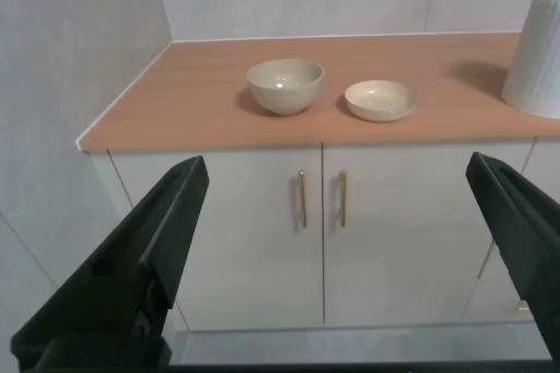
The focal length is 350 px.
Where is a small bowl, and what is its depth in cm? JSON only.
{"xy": [286, 79], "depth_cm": 70.6}
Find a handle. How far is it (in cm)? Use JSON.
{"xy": [300, 173], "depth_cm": 65.3}
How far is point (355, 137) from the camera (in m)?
0.605
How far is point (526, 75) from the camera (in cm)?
63.0
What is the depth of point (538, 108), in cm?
63.7
